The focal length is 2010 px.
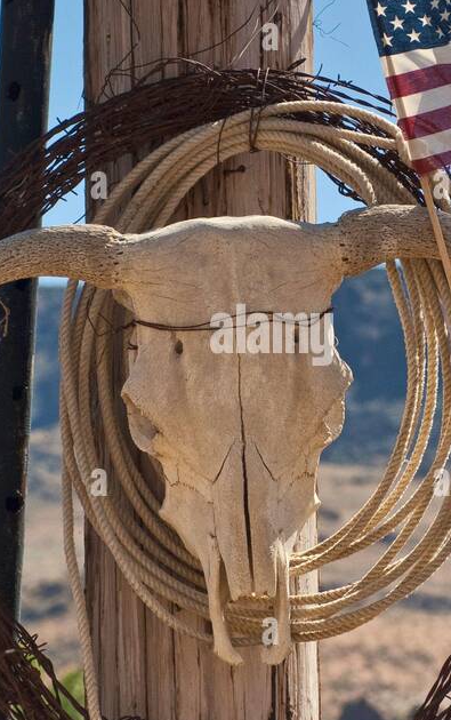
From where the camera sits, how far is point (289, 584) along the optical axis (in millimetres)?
4179

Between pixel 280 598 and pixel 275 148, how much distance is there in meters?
1.00

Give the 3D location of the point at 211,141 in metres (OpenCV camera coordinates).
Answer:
(-0.03, -0.47, 4.35)

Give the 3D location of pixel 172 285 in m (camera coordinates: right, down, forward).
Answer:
(-0.11, -0.15, 4.10)

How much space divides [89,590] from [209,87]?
1.14 meters

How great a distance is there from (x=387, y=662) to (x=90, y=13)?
7376 cm

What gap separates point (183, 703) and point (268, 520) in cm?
51

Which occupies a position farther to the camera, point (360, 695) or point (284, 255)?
point (360, 695)

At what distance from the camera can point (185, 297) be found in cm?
408

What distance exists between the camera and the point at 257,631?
420cm

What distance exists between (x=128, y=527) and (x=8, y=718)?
50cm

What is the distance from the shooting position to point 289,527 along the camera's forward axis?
406 centimetres

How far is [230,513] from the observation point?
4036 millimetres

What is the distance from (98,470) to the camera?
432cm

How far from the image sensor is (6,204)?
14.6 feet

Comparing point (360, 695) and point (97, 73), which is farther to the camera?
point (360, 695)

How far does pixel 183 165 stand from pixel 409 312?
59 cm

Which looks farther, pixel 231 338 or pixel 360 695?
pixel 360 695

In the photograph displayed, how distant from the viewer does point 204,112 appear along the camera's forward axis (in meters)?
4.39

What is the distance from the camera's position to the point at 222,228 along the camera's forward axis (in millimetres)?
4115

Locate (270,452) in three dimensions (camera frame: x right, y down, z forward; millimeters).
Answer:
(90, 185, 4040)
